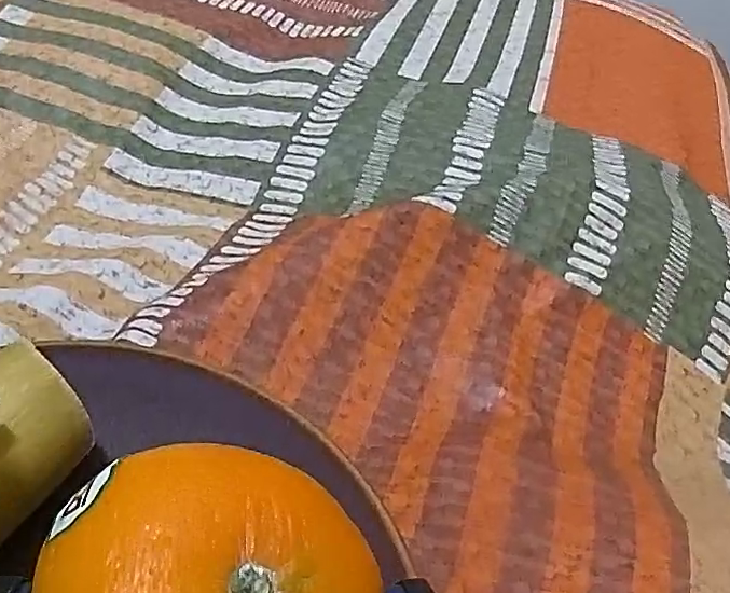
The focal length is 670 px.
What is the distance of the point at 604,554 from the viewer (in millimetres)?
157

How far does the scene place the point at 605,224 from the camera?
10.37 inches

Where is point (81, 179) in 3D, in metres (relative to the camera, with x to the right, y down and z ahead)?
(-0.125, -0.057, 0.281)

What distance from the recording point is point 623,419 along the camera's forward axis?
226mm

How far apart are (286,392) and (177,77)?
0.662 feet

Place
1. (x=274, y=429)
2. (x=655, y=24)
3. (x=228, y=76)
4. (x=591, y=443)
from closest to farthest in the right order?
(x=274, y=429) → (x=591, y=443) → (x=228, y=76) → (x=655, y=24)

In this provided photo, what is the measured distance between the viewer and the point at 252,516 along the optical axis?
3.74 inches

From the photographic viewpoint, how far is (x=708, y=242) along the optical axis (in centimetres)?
27.2

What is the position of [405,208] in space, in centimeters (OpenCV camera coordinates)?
(1.6, -3.3, 24.6)

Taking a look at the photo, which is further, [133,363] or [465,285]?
[465,285]

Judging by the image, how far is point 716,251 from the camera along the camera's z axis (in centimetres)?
27.0

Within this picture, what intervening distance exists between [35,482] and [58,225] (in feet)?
0.53

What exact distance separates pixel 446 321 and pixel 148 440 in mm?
117

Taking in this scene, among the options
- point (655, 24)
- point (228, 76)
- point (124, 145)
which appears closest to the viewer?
point (124, 145)

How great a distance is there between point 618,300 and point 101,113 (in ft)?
0.81

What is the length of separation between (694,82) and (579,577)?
0.37 m

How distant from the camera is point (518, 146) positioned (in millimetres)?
292

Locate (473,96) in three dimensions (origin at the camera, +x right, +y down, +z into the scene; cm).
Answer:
(5.9, -10.3, 33.0)

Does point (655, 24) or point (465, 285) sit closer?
point (465, 285)

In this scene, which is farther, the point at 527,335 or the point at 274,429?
the point at 527,335

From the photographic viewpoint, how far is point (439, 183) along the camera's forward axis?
27.8 cm

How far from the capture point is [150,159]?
0.971 ft

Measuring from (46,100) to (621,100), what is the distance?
12.21 inches
